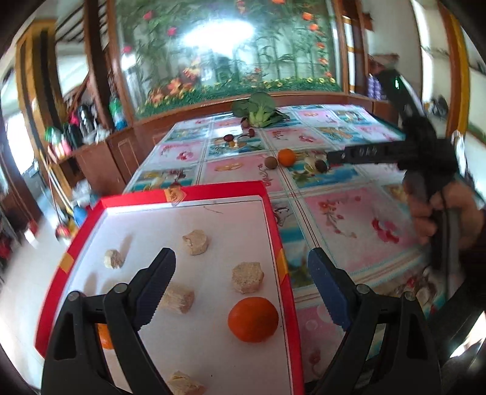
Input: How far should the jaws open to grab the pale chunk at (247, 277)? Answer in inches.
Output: 1.0
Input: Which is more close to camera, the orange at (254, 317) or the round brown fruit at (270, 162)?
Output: orange
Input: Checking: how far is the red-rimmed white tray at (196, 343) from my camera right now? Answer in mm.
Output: 109
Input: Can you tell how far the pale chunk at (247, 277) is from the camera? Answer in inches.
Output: 5.4
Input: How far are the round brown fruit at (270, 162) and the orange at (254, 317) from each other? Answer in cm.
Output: 24.8
